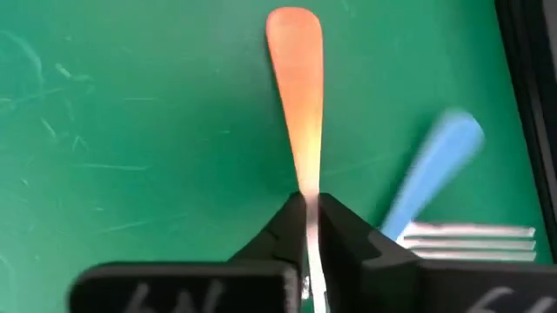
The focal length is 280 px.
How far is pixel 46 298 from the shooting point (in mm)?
107

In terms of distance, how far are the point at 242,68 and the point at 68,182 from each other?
0.076 metres

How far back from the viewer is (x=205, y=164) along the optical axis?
110mm

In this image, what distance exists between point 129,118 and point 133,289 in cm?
8.3

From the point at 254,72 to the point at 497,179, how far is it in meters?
0.122

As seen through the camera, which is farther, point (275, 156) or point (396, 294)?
point (275, 156)

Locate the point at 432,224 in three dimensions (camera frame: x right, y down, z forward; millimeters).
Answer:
(68, 30, 129)

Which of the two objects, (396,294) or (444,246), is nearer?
(396,294)

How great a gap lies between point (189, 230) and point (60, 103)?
2.53 inches

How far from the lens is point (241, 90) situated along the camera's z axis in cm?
10.7

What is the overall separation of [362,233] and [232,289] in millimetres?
46

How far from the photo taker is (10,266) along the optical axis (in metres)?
0.103

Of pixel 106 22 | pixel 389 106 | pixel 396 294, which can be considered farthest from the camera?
pixel 389 106

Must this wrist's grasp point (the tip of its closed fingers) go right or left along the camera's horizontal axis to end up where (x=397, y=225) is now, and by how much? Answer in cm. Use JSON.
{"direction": "right", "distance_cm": 4.0}

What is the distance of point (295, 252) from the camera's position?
63 mm

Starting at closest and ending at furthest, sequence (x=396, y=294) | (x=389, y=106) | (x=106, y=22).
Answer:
1. (x=396, y=294)
2. (x=106, y=22)
3. (x=389, y=106)

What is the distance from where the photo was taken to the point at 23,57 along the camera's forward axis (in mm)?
94

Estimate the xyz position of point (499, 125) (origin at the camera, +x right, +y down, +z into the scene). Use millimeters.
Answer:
(99, -15, 128)

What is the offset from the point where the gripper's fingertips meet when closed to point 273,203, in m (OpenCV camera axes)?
(-0.014, 0.000, 0.007)

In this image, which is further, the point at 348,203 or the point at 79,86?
the point at 348,203

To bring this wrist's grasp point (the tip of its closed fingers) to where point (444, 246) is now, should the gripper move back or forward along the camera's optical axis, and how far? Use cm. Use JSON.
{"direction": "forward", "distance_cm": 2.0}

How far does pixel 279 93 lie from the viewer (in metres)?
0.109

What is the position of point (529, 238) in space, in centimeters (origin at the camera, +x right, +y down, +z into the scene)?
(12.3, 4.0, 14.0)

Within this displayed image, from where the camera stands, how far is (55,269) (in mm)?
106

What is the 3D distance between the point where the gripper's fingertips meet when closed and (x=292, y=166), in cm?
1.8

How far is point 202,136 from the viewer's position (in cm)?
10.8

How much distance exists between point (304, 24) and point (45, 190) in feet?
0.368
